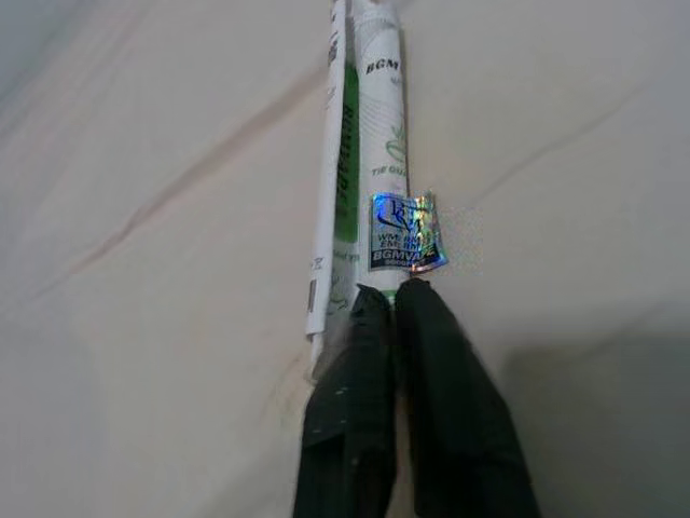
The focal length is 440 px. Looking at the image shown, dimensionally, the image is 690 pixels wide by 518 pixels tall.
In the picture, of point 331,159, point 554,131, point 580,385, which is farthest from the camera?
point 331,159

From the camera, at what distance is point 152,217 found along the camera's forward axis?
184mm

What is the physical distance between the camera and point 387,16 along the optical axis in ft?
0.47

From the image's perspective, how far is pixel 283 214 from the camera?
14.1cm

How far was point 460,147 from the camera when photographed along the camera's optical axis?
11.4cm

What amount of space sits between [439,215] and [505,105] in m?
0.03

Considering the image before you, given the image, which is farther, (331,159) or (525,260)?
(331,159)

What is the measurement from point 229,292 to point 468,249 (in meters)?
0.08

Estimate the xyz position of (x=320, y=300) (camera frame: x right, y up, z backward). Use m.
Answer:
(-0.007, -0.010, -0.109)

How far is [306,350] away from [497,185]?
0.06 m

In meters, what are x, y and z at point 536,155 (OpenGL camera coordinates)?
(0.043, 0.024, -0.102)

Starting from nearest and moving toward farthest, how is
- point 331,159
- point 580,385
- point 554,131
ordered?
point 580,385 → point 554,131 → point 331,159

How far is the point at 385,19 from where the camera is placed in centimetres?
14.3

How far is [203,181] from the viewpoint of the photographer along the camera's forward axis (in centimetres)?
17.3

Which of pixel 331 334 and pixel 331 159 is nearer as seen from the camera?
pixel 331 334

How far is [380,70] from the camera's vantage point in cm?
13.6

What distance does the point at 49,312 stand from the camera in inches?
8.01

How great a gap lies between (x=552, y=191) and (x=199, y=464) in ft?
0.37

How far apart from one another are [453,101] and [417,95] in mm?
13

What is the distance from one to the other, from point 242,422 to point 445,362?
0.07 m

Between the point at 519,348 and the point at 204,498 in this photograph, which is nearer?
the point at 519,348

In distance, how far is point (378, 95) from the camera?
0.435 feet

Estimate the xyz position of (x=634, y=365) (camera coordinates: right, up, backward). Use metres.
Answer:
(0.050, -0.019, -0.077)
